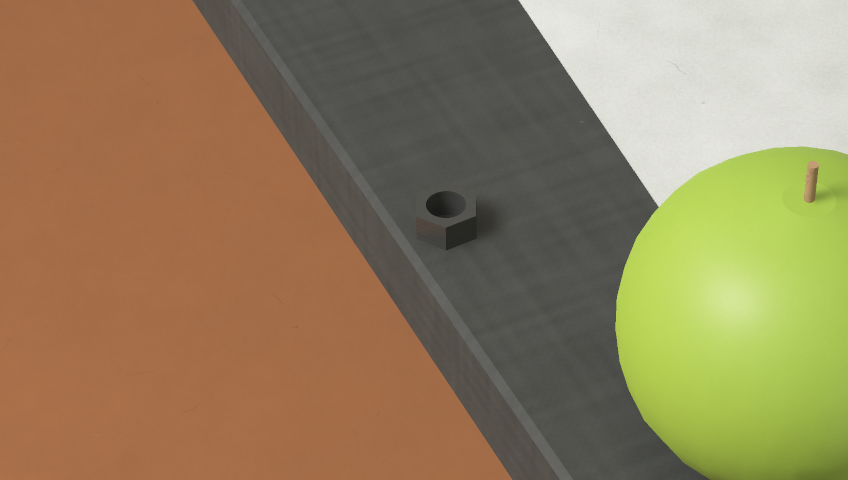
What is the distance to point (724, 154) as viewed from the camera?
2.233 feet

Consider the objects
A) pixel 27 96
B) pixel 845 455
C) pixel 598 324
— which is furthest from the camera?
pixel 27 96

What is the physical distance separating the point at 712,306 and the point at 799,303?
1.9 centimetres

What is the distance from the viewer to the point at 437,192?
659 mm

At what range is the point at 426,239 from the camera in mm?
656

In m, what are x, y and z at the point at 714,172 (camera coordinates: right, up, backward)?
(0.067, 0.016, -0.568)

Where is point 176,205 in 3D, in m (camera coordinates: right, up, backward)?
(-0.199, 0.028, -1.975)

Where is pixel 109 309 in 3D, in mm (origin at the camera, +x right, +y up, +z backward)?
(-242, -53, -1887)

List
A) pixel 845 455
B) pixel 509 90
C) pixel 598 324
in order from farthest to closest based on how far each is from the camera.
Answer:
pixel 509 90, pixel 598 324, pixel 845 455

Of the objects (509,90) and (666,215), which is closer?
(666,215)

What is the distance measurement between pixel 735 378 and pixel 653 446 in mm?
65

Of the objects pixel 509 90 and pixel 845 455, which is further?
pixel 509 90

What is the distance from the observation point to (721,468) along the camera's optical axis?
1.832 ft

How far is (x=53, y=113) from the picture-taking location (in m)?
2.06

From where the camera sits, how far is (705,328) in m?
0.54

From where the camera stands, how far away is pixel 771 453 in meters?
0.55

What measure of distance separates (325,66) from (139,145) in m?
1.33

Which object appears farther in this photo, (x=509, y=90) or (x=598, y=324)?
(x=509, y=90)

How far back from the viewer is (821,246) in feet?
1.77

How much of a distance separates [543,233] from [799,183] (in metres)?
0.12

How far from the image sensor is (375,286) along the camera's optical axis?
6.233ft

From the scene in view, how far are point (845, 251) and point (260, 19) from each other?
248 millimetres
